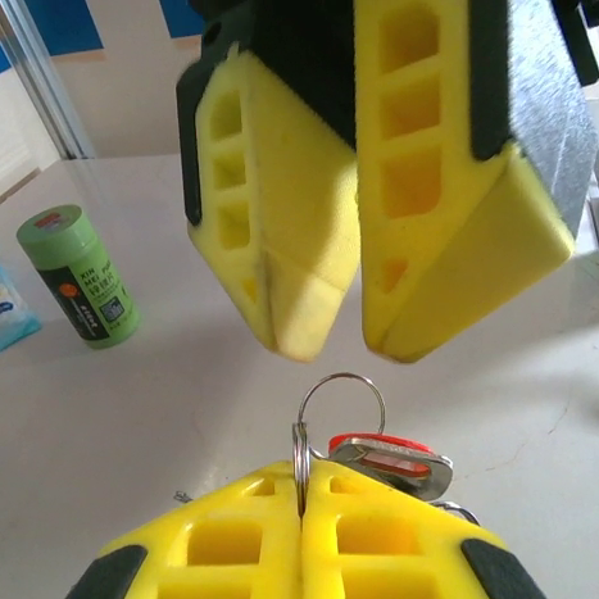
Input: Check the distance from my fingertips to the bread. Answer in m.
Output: I can't find the bread in this picture.
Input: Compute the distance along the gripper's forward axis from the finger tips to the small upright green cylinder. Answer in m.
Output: That'd be 0.266 m.
